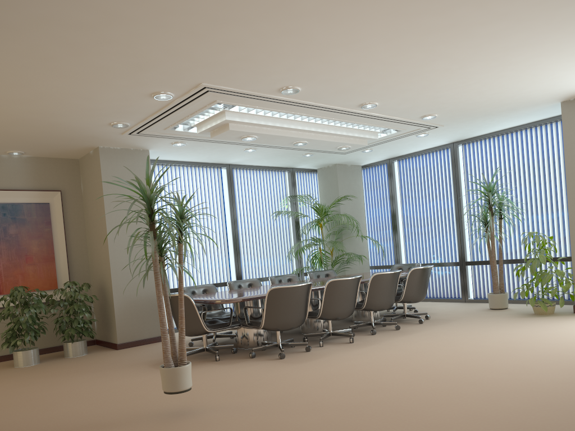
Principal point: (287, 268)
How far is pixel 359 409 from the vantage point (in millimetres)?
3722

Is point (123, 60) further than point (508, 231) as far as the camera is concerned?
No

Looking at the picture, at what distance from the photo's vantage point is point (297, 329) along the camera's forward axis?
7872 mm

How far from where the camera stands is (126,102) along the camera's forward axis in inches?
216

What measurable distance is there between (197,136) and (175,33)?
330 centimetres

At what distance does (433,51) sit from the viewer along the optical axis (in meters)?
4.80

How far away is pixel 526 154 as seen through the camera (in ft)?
27.8

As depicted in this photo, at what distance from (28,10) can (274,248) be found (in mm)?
7226

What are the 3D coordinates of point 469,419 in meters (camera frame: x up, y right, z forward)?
(-1.01, 1.22, 3.32)

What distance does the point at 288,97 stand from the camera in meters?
5.81

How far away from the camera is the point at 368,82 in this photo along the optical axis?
18.2 ft

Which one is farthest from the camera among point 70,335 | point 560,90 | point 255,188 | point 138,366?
point 255,188

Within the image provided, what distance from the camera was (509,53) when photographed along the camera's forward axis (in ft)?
16.4

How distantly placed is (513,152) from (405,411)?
6.67 meters

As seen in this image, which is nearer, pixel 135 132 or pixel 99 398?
pixel 99 398

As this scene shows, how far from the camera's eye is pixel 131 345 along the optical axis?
753 cm

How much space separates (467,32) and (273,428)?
3.77 meters

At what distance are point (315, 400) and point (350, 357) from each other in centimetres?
158

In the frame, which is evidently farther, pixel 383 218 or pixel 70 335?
pixel 383 218

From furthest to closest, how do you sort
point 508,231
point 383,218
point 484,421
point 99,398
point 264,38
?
point 383,218 > point 508,231 > point 99,398 > point 264,38 > point 484,421

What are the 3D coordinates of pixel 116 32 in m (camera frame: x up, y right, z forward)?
(1.83, -1.33, 3.86)

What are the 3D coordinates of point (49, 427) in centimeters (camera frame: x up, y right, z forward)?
(-127, -190, 394)

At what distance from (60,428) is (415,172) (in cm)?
833
